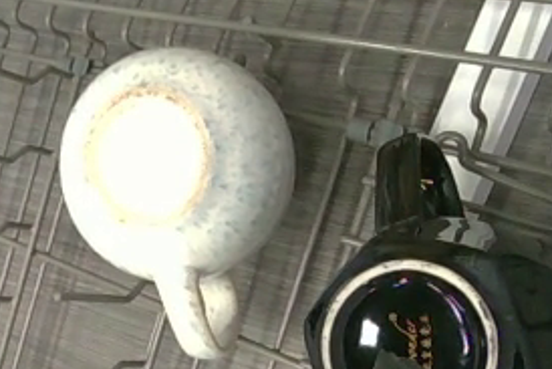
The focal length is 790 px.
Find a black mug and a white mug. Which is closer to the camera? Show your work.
Black mug: pixel (460, 297), depth ≈ 19.8 cm
White mug: pixel (178, 162), depth ≈ 29.3 cm
Compare the depths: 19.8 < 29.3
Closer: black mug
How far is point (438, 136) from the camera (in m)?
0.323
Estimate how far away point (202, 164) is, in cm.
29.1
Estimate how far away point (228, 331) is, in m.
0.341
